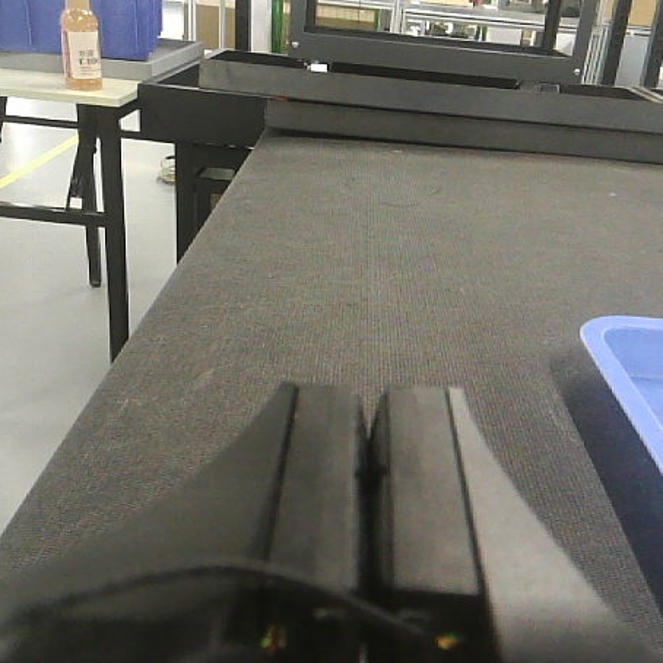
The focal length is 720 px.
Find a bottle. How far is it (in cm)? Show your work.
Location: (81, 28)
Edge pixels: (62, 33), (98, 31)
Apparent size = sqrt((98 - 62)^2 + (33 - 31)^2) = 36 px
Physical size: about 5.7 cm
Depth = focal length * physical size / apparent size = 720 * 5.7 / 36 = 114.0 cm
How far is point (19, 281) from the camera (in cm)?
217.2
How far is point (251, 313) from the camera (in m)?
0.465
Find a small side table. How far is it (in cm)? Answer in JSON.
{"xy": [22, 85], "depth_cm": 120.6}
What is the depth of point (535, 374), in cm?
42.0
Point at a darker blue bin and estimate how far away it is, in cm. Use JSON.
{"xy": [21, 12], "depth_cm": 130.3}
